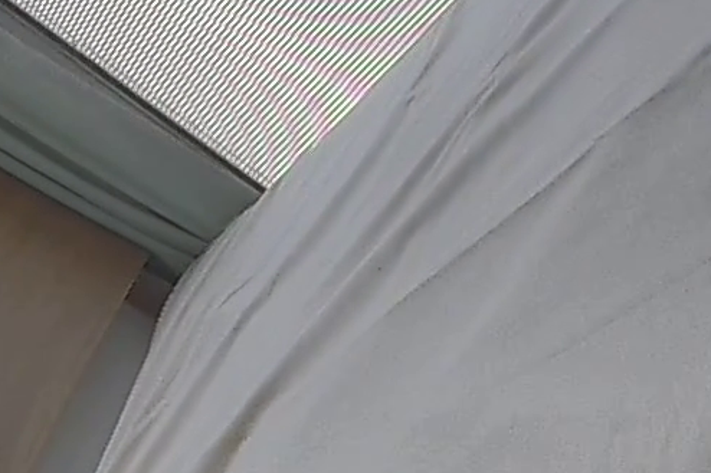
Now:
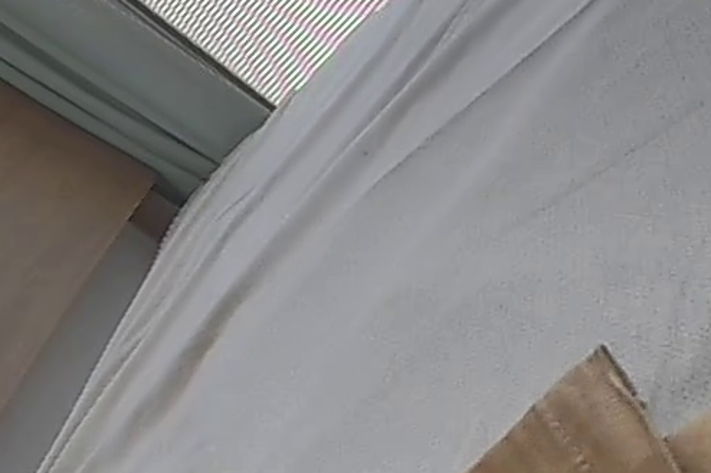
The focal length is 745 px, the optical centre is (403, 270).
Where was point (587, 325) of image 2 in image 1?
[602, 461]
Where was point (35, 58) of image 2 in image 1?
[27, 143]
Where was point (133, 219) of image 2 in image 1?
[128, 298]
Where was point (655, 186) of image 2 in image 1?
[643, 350]
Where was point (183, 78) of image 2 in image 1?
[167, 158]
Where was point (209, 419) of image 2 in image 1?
out of view
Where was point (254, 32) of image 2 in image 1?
[238, 114]
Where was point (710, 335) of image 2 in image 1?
out of view
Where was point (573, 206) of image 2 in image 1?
[579, 356]
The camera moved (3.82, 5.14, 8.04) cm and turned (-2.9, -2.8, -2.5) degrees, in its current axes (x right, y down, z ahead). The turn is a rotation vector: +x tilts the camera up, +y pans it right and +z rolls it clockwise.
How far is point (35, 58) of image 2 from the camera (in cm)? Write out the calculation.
Same point in image 1: (27, 143)
Lens distortion: too large to triangulate
Estimated depth: about 123.8 cm
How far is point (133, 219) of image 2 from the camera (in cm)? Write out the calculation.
Same point in image 1: (128, 298)
Lens distortion: too large to triangulate
Estimated depth: about 136.9 cm
